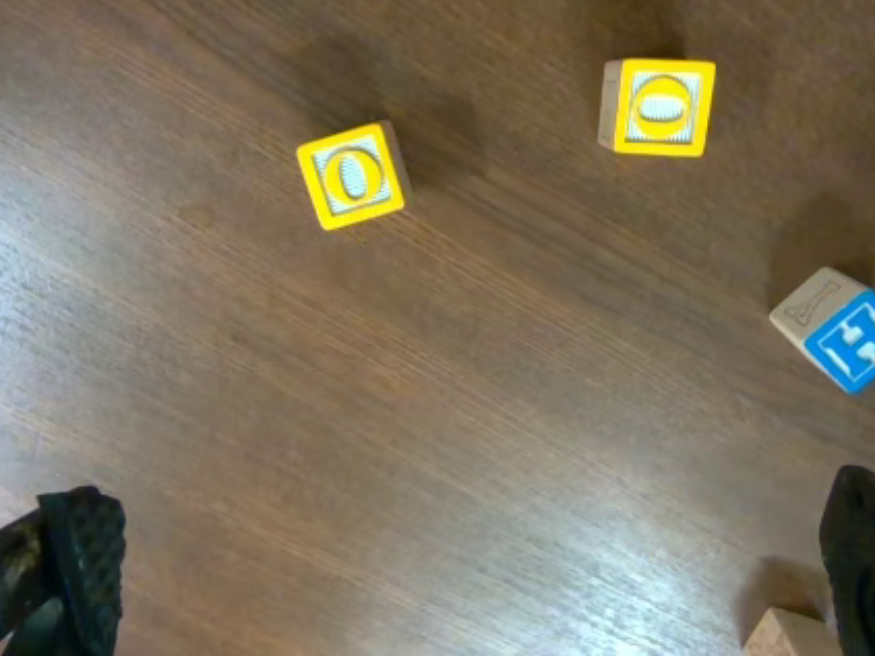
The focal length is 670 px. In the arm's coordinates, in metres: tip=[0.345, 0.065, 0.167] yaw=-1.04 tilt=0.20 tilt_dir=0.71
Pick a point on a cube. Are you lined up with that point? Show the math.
Cube: pixel (838, 323)
Where the gripper would land: (465, 254)
Offset right in the picture ≈ 0.134 m
Offset up in the picture ≈ -0.016 m
Picture right, in the arm's axes = (cos(yaw), sin(yaw)) = (cos(-1.04), sin(-1.04)) = (0.506, -0.862)
Picture up, in the arm's axes = (-sin(yaw), cos(yaw)) = (0.862, 0.506)
Move = offset right · picture right + offset up · picture up = 0.134 · (0.506, -0.862) + (-0.016) · (0.862, 0.506) = (0.054, -0.124) m
Target = tip + move = (0.345, 0.065) + (0.054, -0.124) = (0.399, -0.059) m
Distance to move = √(0.054² + (-0.124)²) = 0.135 m
Lined up (within 0.02 m)? 0.135 ≥ 0.02, so no
